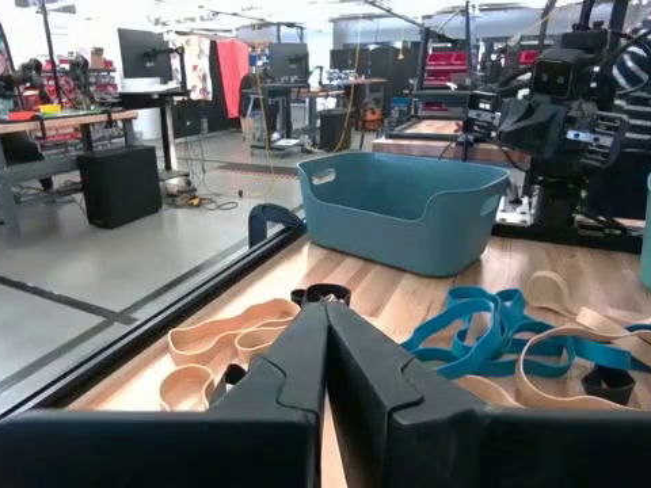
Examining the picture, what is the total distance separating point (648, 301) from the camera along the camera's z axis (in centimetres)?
52.7

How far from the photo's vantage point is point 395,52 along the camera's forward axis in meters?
4.81

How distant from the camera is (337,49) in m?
5.02

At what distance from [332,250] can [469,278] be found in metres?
0.19

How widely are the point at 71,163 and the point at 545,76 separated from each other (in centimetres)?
373.3

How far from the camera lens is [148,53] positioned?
3595 millimetres

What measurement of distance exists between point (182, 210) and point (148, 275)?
1394mm

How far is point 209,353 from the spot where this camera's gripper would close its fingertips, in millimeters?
307

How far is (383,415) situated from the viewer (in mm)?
63

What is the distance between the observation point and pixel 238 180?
16.358 ft

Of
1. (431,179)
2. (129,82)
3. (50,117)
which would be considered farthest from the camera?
(129,82)

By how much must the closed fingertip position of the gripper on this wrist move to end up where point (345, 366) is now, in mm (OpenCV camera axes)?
(3, 3, -27)

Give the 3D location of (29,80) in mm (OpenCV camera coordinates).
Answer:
(-2119, -1171, 2953)

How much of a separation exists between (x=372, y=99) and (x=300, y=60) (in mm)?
920

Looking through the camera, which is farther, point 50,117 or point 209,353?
point 50,117

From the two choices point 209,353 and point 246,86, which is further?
point 246,86

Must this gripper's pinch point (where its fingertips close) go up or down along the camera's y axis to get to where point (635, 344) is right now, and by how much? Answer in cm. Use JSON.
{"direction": "down", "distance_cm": 6.7}

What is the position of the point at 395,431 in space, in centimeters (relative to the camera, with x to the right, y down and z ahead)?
(0.9, 2.5, 5.9)

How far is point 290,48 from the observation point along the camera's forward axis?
4816mm

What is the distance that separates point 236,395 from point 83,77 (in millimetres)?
3951

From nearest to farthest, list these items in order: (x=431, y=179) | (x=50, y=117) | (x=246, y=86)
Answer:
(x=431, y=179) < (x=50, y=117) < (x=246, y=86)

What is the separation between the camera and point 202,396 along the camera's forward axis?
0.33 m

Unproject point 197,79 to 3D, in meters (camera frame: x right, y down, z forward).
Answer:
(-1.361, -1.744, 4.553)

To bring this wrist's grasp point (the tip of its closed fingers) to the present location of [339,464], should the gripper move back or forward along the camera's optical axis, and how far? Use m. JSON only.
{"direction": "forward", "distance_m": 0.183}

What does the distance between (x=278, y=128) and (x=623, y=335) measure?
5320 mm

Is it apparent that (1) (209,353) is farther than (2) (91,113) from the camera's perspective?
No

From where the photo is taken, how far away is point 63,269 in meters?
2.68
